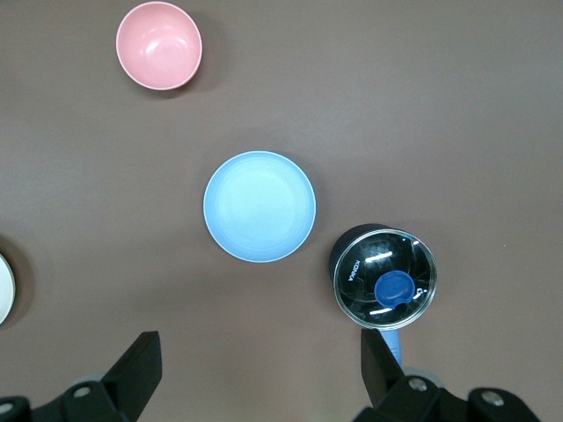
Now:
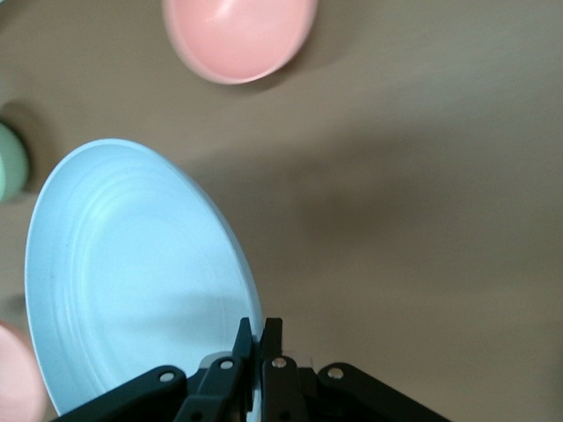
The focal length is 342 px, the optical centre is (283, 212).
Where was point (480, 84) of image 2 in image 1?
[280, 114]
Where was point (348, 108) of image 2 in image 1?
[215, 116]
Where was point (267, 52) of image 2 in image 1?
[172, 77]
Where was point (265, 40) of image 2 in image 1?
[171, 70]
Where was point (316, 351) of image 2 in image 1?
[184, 270]
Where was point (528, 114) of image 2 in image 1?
[299, 131]
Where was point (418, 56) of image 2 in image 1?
[252, 96]
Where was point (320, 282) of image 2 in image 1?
[191, 220]
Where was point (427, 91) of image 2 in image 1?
[256, 114]
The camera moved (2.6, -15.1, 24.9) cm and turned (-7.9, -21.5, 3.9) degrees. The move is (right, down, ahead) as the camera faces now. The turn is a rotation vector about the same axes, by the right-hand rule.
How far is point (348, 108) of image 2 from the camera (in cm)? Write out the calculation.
Match in image 1: (215, 116)
Lens distortion: small
Corrected for the turn = (215, 116) rotated by (7.9, 21.5, -3.9) degrees = (336, 64)
Shift in y = 64 − 108 = -44 px
Pixels from centre = 64 − 212 = -148 px
Depth = (focal length × move down − pixels from centre × move ahead) ÷ shift = (342 × (-15.1) − (-148) × 24.9) ÷ (-44) = (-5164.2 − (-3685.2)) ÷ (-44) = -1479 ÷ (-44) = 33.6 cm
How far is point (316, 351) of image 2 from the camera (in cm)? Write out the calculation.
Match in image 1: (184, 270)
Lens distortion: small
Corrected for the turn = (184, 270) rotated by (7.9, 21.5, -3.9) degrees = (318, 223)
Shift in y = 223 − 351 = -128 px
Pixels from centre = 223 − 212 = 11 px
Depth = (focal length × move down − pixels from centre × move ahead) ÷ shift = (342 × (-15.1) − 11 × 24.9) ÷ (-128) = (-5164.2 − 273.9) ÷ (-128) = -5438.1 ÷ (-128) = 42.5 cm
